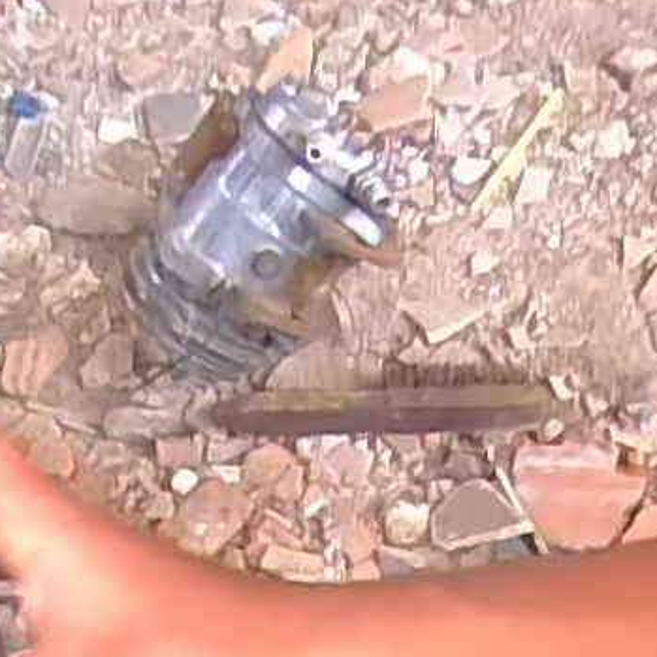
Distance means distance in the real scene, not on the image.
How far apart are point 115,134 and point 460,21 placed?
1.274ft

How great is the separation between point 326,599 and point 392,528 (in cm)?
42.5

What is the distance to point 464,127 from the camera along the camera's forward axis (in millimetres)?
1092

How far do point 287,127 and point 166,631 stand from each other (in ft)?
1.73

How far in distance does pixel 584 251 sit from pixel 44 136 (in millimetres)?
550

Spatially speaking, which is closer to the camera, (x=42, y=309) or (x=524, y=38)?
(x=42, y=309)

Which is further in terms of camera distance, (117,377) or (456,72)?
(456,72)

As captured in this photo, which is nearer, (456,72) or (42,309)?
(42,309)

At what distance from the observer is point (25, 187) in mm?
1092

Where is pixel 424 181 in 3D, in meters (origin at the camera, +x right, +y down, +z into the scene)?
(0.088, -0.134, 1.054)

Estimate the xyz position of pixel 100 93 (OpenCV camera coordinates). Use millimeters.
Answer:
(-246, -254, 1223)

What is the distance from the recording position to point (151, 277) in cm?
81.2

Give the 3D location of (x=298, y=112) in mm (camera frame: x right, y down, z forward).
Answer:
(-21, -149, 790)

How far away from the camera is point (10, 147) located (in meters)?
1.14

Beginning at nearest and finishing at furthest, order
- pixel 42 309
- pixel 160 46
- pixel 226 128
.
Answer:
pixel 226 128 < pixel 42 309 < pixel 160 46

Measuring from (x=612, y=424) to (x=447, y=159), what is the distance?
362mm

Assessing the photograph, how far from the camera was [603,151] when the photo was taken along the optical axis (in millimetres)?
1070

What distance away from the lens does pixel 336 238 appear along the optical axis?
0.80 metres

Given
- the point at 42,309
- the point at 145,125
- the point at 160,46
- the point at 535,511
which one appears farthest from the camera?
the point at 160,46

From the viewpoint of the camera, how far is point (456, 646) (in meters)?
0.33

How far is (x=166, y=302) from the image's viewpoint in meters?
0.81

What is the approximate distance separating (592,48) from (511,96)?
0.494ft

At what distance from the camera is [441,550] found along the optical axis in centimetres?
74.7
